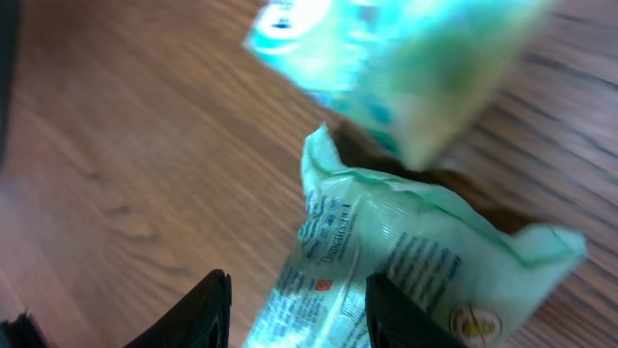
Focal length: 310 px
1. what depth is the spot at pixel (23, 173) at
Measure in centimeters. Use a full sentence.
The picture puts the spot at pixel (23, 173) at a depth of 27.6 cm.
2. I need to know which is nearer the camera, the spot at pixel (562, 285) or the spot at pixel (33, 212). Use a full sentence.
Of the spot at pixel (562, 285) and the spot at pixel (33, 212), nearest the camera position is the spot at pixel (562, 285).
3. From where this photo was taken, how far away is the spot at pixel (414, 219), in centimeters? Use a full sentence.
The distance from the camera to the spot at pixel (414, 219) is 8.7 cm.
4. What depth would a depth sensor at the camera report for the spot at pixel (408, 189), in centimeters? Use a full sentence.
Along the camera's viewing axis, the spot at pixel (408, 189) is 8.9 cm out.
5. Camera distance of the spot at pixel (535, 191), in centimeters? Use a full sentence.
The distance from the camera to the spot at pixel (535, 191) is 9.1 cm.
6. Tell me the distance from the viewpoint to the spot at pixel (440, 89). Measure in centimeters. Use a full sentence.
The z-distance from the camera to the spot at pixel (440, 89) is 7.4 cm.
